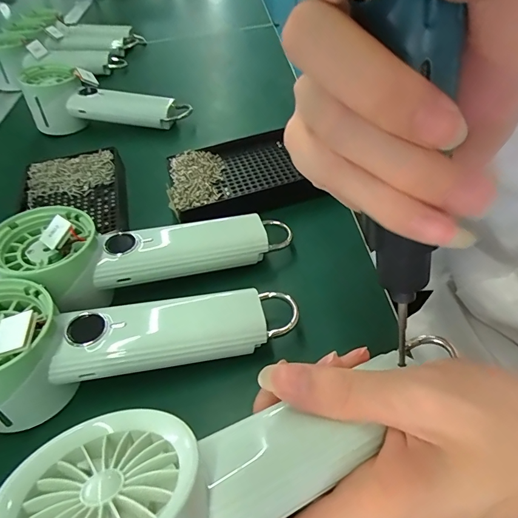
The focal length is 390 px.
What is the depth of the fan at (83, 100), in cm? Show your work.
Opposite edges: (28, 107), (192, 107)
Actual span ≈ 19.4 cm
Apparent span = 192 - 28 = 164 px
Distance from the camera = focal length × actual span / apparent span = 390 × 19.4 / 164 = 46.1 cm
